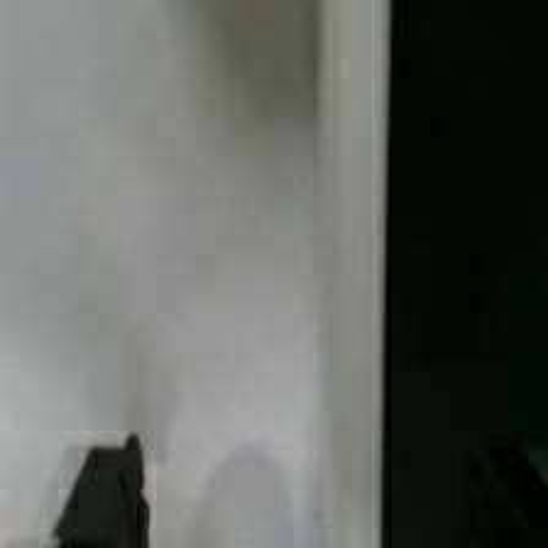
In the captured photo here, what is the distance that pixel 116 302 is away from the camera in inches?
3.44

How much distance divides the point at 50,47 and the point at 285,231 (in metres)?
0.052

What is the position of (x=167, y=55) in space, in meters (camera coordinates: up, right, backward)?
(0.025, -0.023, -0.080)

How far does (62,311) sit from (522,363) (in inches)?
4.17

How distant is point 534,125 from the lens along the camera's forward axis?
8.9 centimetres

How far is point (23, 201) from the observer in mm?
82

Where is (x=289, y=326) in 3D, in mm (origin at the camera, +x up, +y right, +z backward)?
(-8, 3, -91)

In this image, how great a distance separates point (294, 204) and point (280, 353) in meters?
0.021

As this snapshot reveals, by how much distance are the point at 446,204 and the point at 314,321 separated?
32mm

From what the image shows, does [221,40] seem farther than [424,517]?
No

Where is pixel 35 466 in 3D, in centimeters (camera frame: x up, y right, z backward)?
(-2.7, -5.8, -9.3)

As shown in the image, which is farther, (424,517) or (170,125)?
(424,517)

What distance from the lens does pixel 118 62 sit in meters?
0.079

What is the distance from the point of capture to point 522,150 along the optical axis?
89 millimetres

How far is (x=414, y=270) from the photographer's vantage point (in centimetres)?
8.2

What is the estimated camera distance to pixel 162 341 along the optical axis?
0.294 feet

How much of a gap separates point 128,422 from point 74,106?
0.137 feet

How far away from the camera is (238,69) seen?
0.081 meters

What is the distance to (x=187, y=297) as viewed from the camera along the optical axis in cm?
8.8
